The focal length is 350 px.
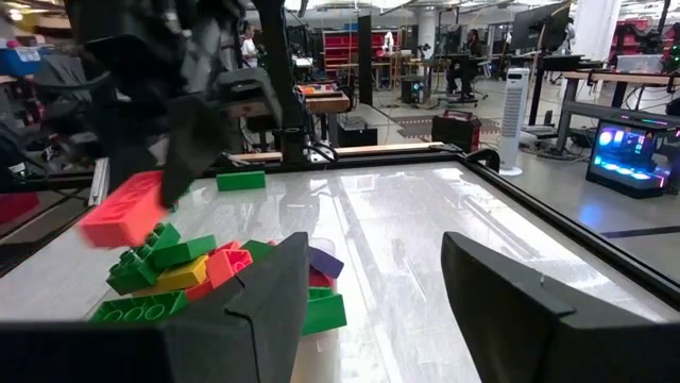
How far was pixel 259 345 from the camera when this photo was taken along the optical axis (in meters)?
0.062

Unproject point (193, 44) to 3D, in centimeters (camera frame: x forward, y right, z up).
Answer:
(29.2, -11.9, 12.5)

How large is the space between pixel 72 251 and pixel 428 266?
475 millimetres

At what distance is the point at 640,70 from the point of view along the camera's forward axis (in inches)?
91.85

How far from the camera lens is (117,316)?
0.762 ft

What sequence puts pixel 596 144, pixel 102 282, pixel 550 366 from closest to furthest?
pixel 550 366, pixel 102 282, pixel 596 144

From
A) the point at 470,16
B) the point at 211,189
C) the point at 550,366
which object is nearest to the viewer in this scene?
the point at 550,366

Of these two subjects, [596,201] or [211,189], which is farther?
[596,201]

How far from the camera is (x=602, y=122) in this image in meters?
2.677

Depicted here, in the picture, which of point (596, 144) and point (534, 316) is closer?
point (534, 316)

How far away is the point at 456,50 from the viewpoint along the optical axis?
437.6 centimetres

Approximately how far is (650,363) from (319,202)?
0.565 meters

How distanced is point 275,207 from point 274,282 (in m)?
0.526

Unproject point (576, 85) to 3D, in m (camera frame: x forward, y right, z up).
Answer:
(3.099, 2.151, 0.960)

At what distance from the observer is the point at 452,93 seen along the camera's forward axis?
4553mm

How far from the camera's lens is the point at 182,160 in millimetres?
243

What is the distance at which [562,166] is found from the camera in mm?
3179

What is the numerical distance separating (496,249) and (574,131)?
140.13 inches

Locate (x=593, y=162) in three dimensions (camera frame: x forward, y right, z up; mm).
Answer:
(2785, 2069, 248)

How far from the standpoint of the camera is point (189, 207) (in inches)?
23.87

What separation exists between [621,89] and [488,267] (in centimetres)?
368.9

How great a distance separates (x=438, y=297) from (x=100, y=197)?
592 millimetres

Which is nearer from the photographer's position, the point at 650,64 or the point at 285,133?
the point at 285,133
